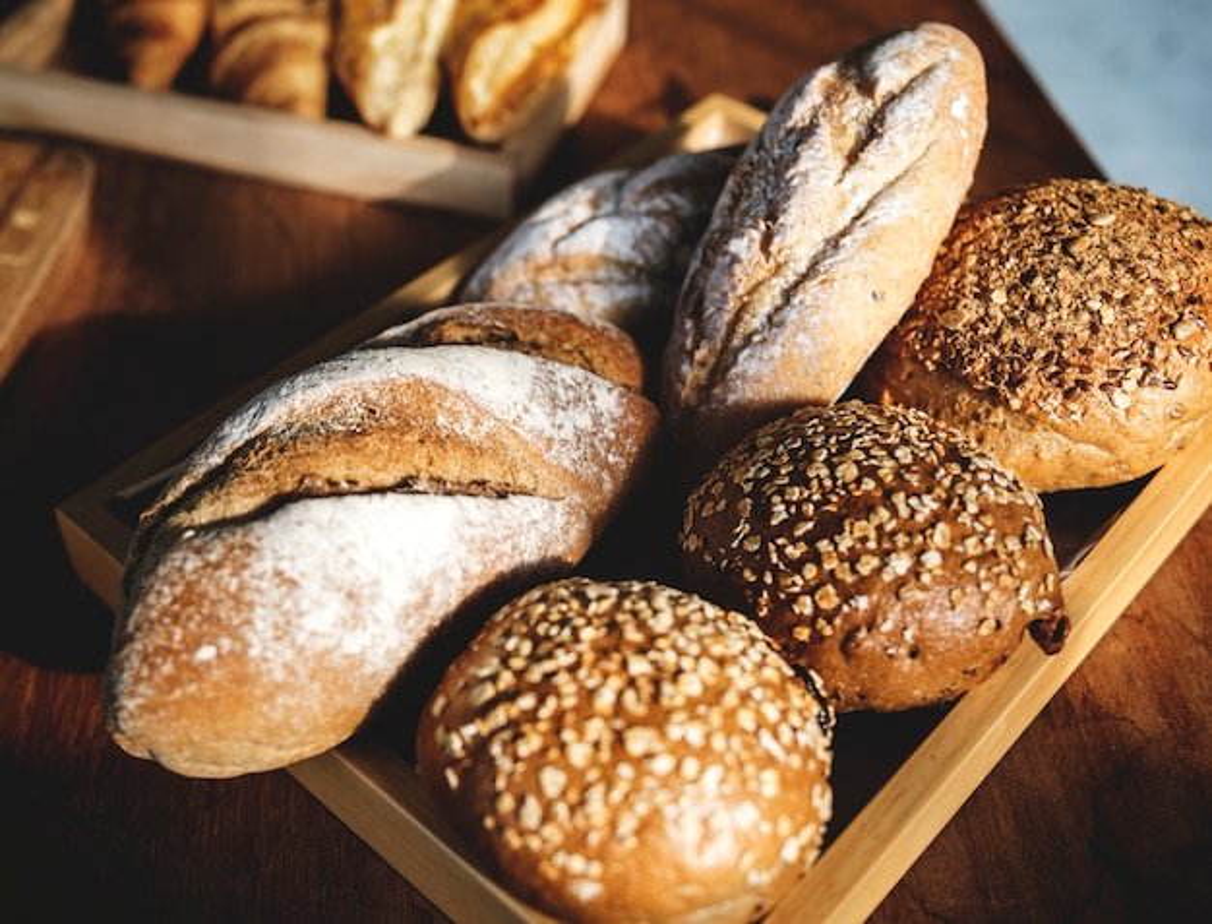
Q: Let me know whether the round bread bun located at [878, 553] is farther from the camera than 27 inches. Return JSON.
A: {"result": false}
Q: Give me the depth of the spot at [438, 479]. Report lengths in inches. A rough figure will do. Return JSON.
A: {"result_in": 19}
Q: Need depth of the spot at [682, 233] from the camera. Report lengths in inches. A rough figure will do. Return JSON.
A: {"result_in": 23}
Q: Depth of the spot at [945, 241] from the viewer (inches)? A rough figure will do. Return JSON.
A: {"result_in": 22}
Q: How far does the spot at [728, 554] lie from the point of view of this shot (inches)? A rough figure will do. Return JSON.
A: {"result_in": 19}
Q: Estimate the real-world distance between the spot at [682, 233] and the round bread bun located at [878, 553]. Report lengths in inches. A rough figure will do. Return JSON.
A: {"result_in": 7}
